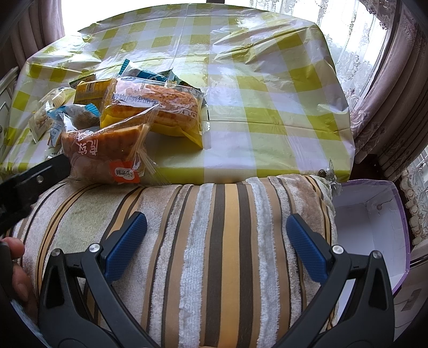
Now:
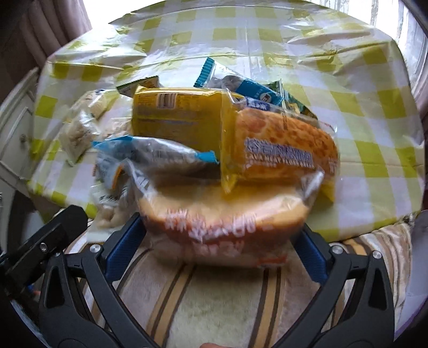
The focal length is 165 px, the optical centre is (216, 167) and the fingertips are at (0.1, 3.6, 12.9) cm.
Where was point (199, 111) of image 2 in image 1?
[104, 91]
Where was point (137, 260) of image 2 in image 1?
[61, 186]
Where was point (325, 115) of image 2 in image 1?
[219, 92]
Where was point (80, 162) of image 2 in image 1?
[41, 139]
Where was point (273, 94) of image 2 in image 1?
[159, 77]
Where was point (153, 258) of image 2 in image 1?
[69, 184]
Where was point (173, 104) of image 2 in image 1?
[92, 89]
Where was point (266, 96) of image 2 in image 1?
[153, 78]
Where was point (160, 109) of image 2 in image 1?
[86, 92]
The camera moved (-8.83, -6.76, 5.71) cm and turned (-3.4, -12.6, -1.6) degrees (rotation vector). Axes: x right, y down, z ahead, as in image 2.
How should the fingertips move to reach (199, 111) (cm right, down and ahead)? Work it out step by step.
In image 1: (104, 91)
Lens distortion: too large to triangulate
Depth by eye ~ 12.9 cm
Right of the camera = (x - centre x) * depth / focal length = (199 - 216) * 12.9 / 165 = -1.3 cm
Down from the camera = (y - centre y) * depth / focal length = (111 - 167) * 12.9 / 165 = -4.4 cm
From the fingertips = (right, down, depth) - fingertips = (-1.3, -4.4, 12.9) - (0.1, 3.6, 12.9) = (-1.4, -8.0, 0.0) cm
Between the fingers? no
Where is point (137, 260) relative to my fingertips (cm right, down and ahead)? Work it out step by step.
In image 1: (61, 186)
Lens distortion: too large to triangulate
Depth by eye ~ 11.0 cm
Right of the camera ~ -6.6 cm
Down from the camera ~ 7.8 cm
From the fingertips = (right, down, depth) - fingertips = (-6.6, 7.8, 11.0) - (0.1, 3.6, 12.9) = (-6.7, 4.2, -1.9) cm
Between the fingers? no
